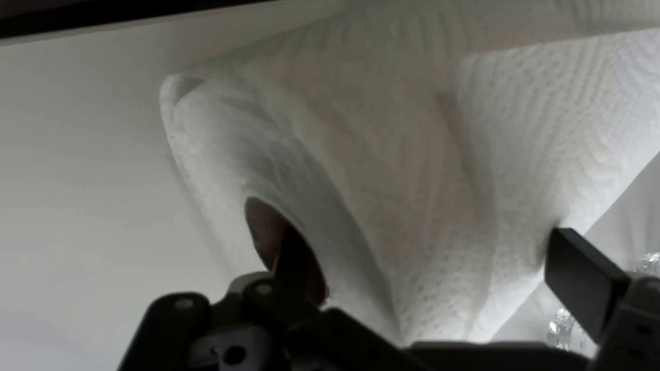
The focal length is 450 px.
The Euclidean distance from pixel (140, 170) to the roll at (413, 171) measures 11.0 cm.
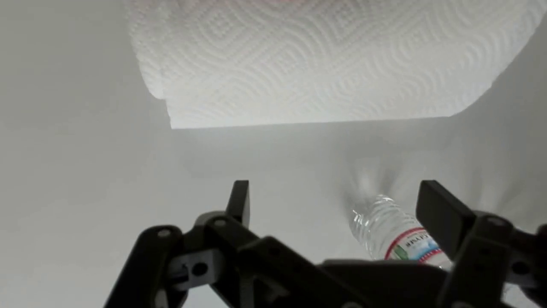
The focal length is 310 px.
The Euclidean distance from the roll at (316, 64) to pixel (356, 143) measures 15.4 cm.
